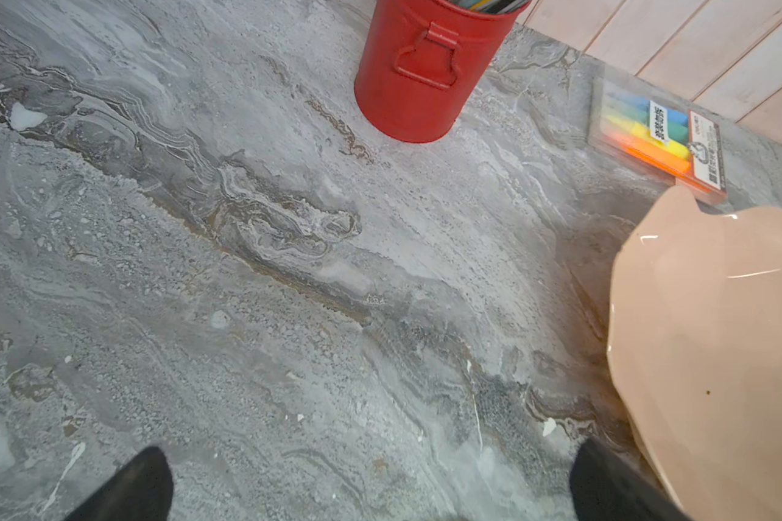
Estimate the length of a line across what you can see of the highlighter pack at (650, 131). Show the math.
True size ≈ 13.8 cm
Opposite edges: (592, 101), (722, 168)
Size in the image = sqrt((722 - 592)^2 + (168 - 101)^2) = 146 px
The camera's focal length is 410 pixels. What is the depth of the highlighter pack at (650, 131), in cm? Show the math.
Depth = focal length * true size / size in the image = 410 * 13.8 / 146 = 38.8 cm
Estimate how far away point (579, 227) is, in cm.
34.0
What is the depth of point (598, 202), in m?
0.357
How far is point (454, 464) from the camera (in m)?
0.242
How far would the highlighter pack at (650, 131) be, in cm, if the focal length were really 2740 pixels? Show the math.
Depth = focal length * true size / size in the image = 2740 * 13.8 / 146 = 259.0 cm
